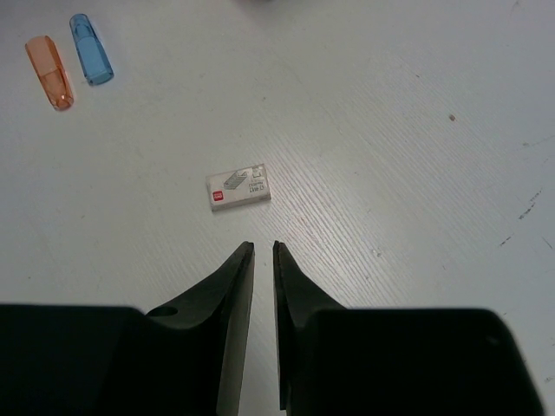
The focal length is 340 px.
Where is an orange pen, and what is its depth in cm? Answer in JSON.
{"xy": [41, 49], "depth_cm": 34.6}
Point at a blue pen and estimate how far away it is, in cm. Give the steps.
Pixel: (95, 64)
Endpoints: (78, 53), (100, 44)
Apparent span = √((100 - 78)² + (53 - 44)²) = 24 px
Physical span ≈ 2.4 cm
Depth = focal length · physical span / apparent span = 340 · 2.4 / 24 = 34.0 cm
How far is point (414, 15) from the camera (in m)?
0.36
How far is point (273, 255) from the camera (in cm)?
28.8
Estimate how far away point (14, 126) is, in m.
0.34
